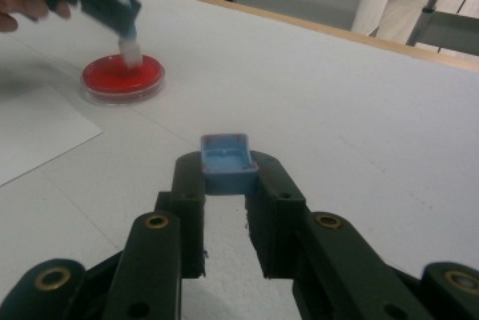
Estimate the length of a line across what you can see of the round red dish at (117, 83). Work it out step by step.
Actual span ≈ 7.4 cm
Edges: (83, 78), (162, 78)
Apparent span = 162 - 83 = 79 px
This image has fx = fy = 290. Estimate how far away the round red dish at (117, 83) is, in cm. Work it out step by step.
Depth = focal length * actual span / apparent span = 290 * 7.4 / 79 = 27.2 cm
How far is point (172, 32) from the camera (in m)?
0.40
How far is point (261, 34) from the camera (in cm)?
39.4
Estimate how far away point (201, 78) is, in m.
0.30
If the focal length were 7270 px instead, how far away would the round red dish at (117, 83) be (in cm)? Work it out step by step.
Depth = focal length * actual span / apparent span = 7270 * 7.4 / 79 = 681.0 cm
